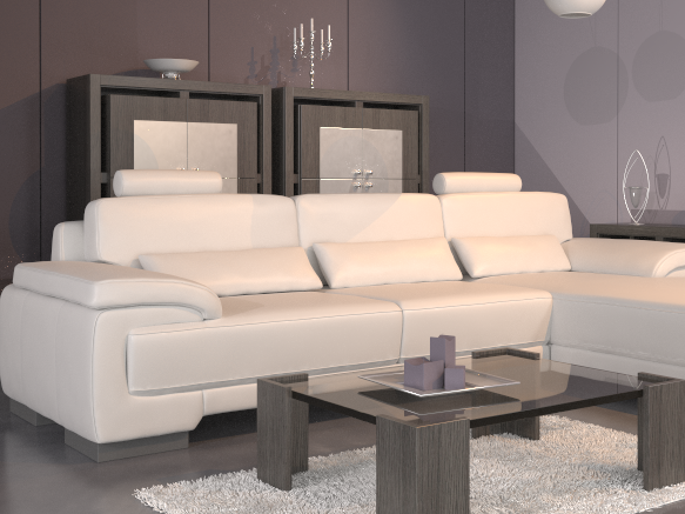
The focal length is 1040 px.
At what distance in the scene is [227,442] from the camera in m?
3.30

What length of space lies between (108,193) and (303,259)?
6.24 feet

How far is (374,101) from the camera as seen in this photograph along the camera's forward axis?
21.1 feet

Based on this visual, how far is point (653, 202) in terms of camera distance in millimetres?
6558

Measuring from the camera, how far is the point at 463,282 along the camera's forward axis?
4243mm

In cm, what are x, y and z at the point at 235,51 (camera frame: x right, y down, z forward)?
(-65, -125, 632)

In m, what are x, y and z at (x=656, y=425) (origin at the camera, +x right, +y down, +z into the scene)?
(0.81, 0.43, 2.68)

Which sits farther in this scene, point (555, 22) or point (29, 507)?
point (555, 22)

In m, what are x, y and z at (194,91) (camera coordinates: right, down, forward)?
(-0.82, -0.92, 5.77)

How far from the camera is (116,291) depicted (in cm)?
303

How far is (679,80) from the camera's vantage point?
634cm

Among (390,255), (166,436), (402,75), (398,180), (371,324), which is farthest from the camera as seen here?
(402,75)

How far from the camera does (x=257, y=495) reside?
8.82 feet

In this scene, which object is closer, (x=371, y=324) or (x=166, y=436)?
(x=166, y=436)

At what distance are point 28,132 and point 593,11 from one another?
305 cm

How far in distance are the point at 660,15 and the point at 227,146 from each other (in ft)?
9.42

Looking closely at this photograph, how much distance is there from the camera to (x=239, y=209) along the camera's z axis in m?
4.00

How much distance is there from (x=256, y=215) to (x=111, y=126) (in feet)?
5.85

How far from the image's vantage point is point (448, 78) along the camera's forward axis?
7241 mm

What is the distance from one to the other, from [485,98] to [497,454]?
15.6 feet

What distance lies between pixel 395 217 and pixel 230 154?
5.79 ft

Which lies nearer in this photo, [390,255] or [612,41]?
[390,255]

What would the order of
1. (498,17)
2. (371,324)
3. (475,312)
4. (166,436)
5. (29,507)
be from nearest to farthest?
(29,507)
(166,436)
(371,324)
(475,312)
(498,17)
